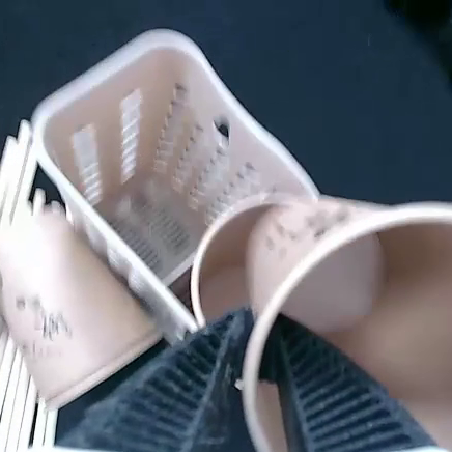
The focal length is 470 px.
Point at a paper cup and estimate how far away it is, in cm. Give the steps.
Location: (78, 327)
Edge pixels: (10, 227), (107, 376)
Span in pixels = √((107 - 10)² + (376 - 227)²) = 178 px
Physical span ≈ 9.5 cm
Distance = focal length · physical span / span in pixels = 470 · 9.5 / 178 = 25.1 cm
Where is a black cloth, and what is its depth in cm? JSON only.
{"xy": [334, 75], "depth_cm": 39.2}
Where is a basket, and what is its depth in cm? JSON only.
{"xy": [149, 149], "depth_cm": 28.7}
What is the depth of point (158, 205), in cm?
32.1
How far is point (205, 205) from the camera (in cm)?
30.7
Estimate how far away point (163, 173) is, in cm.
31.5
